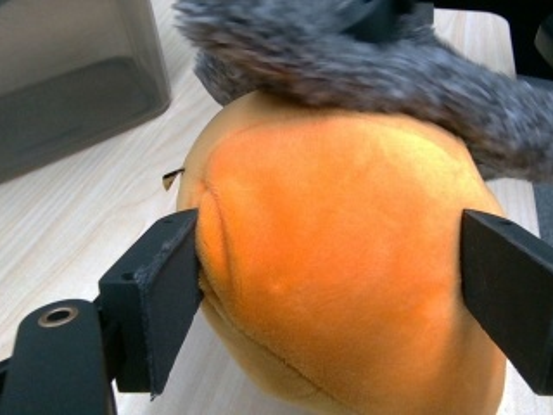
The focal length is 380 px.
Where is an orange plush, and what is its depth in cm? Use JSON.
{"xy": [330, 192], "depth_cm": 8.4}
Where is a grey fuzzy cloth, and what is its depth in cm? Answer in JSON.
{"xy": [543, 137], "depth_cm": 11.5}
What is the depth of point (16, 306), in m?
0.20
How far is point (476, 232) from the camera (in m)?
0.08
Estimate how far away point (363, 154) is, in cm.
8.4
